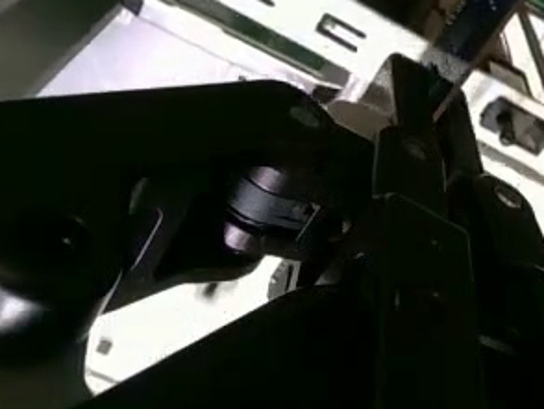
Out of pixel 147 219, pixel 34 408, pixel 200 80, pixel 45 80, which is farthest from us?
pixel 200 80

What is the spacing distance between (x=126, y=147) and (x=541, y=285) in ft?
0.180

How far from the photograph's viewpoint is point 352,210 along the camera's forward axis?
0.112 metres

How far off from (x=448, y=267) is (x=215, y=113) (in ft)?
0.128

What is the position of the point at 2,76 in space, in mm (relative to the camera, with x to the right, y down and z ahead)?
(-89, -43, 258)

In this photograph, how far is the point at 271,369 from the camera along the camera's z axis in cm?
7.5

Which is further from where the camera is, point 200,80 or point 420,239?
point 200,80

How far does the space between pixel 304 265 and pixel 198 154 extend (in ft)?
0.093

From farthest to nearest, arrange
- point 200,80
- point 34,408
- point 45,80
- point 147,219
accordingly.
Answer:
point 200,80 → point 45,80 → point 147,219 → point 34,408

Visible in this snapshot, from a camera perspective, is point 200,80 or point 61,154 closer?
point 61,154

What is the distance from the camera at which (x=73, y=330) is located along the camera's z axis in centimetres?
7.5

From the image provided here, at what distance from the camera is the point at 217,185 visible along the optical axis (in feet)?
0.339

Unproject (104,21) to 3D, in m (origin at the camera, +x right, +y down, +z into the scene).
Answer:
(-0.073, -0.081, 0.330)

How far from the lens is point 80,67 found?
1.224ft

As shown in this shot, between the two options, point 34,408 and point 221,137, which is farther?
point 221,137

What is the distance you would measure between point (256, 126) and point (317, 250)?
0.022 metres

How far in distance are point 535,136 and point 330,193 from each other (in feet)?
0.296

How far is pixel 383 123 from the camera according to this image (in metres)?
0.132

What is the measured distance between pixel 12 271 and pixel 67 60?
0.244 m

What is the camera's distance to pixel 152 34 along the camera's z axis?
0.357m

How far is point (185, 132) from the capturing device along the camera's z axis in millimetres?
98

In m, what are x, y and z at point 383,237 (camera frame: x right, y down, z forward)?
(0.014, 0.004, 0.089)

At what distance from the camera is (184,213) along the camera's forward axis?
102 millimetres
